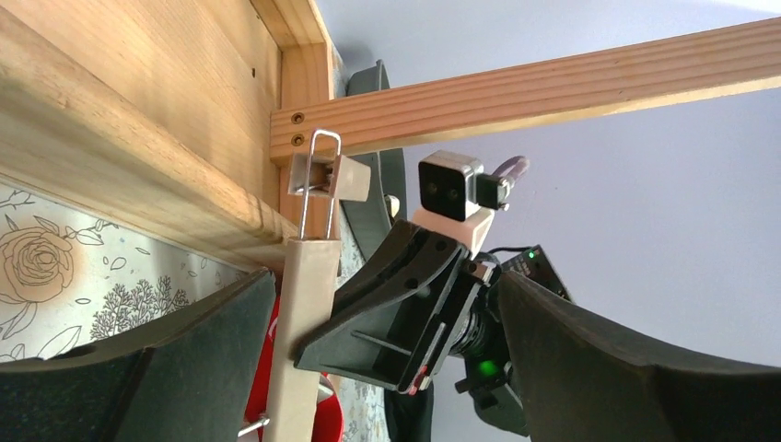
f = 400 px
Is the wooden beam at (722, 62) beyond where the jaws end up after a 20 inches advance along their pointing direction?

No.

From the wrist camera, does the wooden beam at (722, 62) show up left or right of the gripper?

Right.

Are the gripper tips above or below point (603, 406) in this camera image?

Above.

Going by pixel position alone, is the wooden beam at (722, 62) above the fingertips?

Yes.

